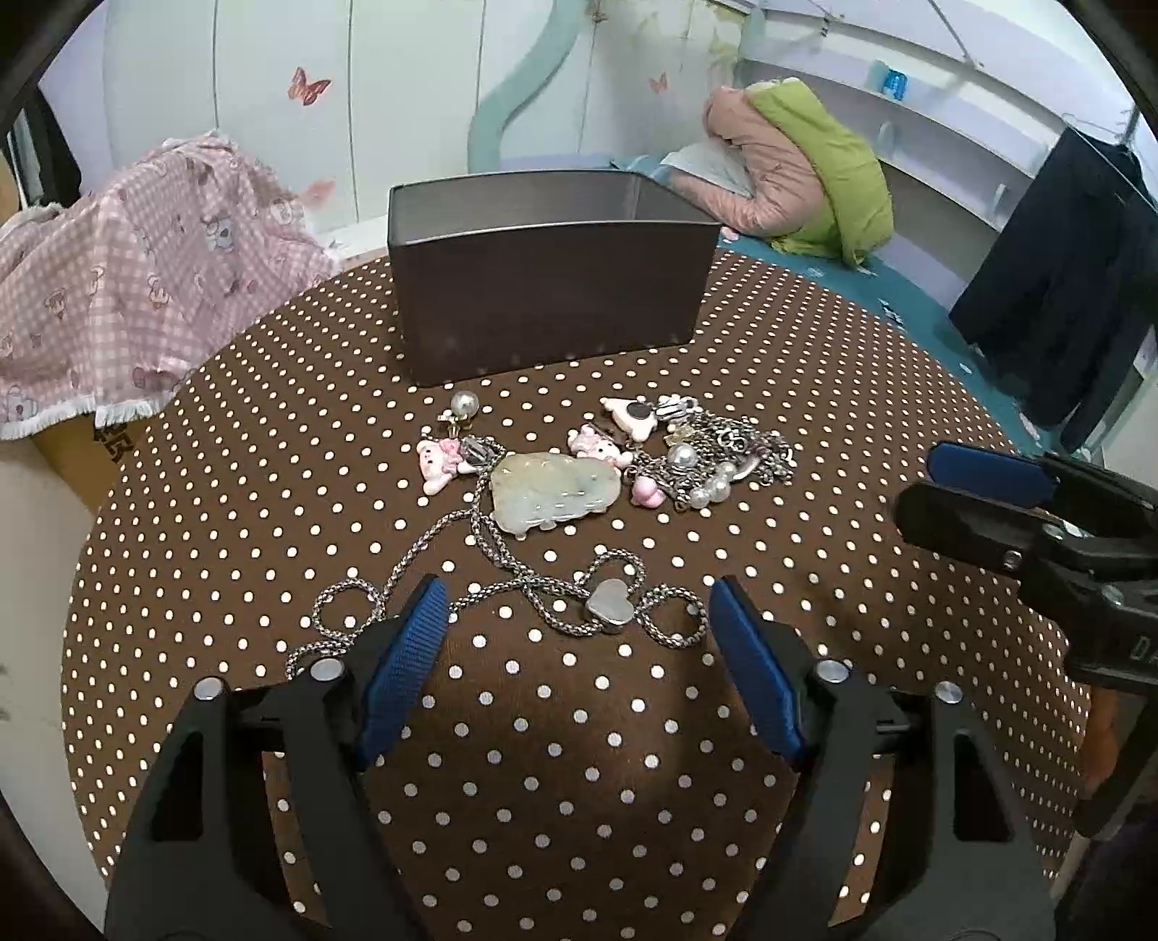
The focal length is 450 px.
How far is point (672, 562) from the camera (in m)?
0.142
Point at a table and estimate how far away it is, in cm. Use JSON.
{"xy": [832, 407], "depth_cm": 20.3}
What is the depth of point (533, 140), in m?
1.194
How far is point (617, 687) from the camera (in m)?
0.114
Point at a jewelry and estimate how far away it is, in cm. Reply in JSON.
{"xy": [601, 493], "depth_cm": 14.7}
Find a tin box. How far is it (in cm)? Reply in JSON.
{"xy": [542, 281], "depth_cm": 16.6}
